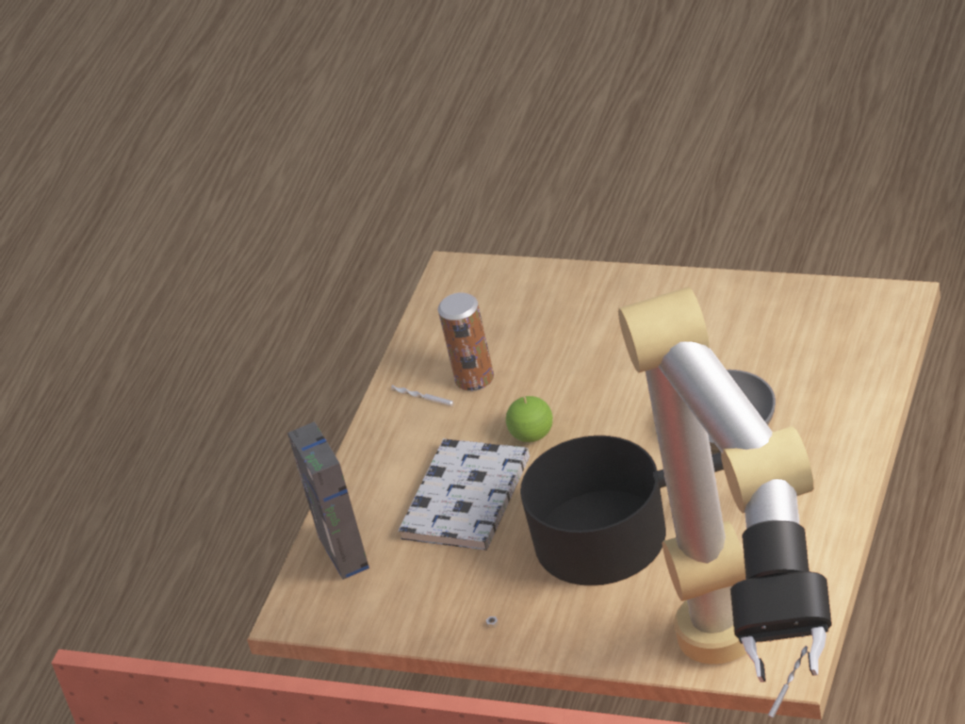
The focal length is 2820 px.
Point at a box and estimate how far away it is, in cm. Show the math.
Location: (328, 500)
Endpoints: (306, 425), (351, 576)
Size in pixels = √((351 − 306)² + (576 − 425)²) = 158 px
Real size ≈ 20.2 cm
Depth = focal length × real size ÷ size in pixels = 2820 × 20.2 ÷ 158 = 360.5 cm
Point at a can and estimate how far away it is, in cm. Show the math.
Location: (466, 341)
Endpoints: (447, 346), (485, 337)
Size in pixels = √((485 − 447)² + (346 − 337)²) = 39 px
Real size ≈ 5.2 cm
Depth = focal length × real size ÷ size in pixels = 2820 × 5.2 ÷ 39 = 376.0 cm
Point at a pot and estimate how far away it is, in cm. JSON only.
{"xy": [596, 509], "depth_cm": 353.1}
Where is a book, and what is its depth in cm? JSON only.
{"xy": [465, 494], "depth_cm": 357.7}
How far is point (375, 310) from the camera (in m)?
4.982
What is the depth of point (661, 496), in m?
3.448
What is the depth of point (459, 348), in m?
3.693
